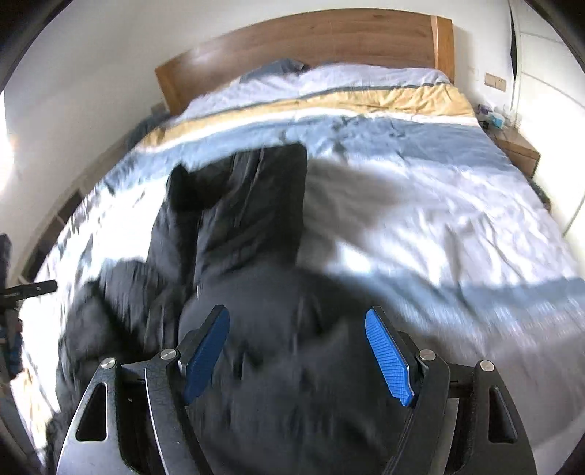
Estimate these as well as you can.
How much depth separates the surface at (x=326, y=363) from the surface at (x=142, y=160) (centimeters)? About 68.1 cm
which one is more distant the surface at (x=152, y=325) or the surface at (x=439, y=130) The surface at (x=439, y=130)
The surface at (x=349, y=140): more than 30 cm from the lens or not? Yes
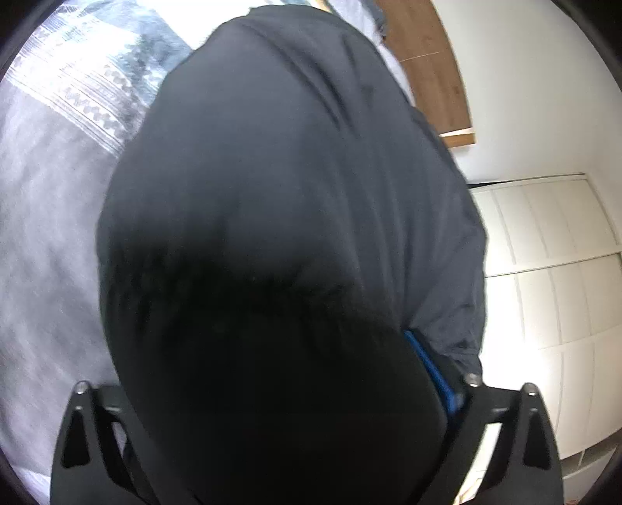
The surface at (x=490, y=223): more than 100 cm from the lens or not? Yes
